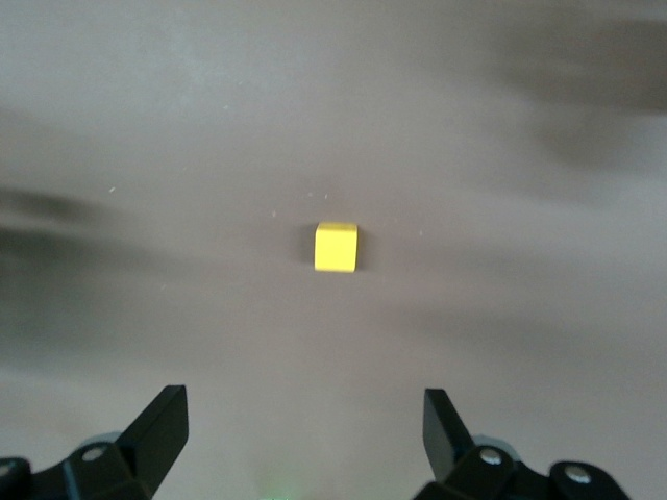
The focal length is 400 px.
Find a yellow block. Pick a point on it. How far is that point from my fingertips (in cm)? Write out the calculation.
Where the fingertips would meet: at (309, 398), depth: about 16.4 cm
Yellow block: at (335, 236), depth: about 48.1 cm
Forward = object depth - fingertip depth = 48.1 - 16.4 = 31.7 cm
Right of the fingertips: about 1.0 cm
Down from the fingertips: about -7.7 cm
Straight-line distance = sqrt(forward^2 + right^2 + down^2) = sqrt(31.7^2 + 1.0^2 + (-7.7)^2) = 32.6 cm
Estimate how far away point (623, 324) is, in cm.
54.2
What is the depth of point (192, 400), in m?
0.616
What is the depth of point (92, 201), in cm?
54.0
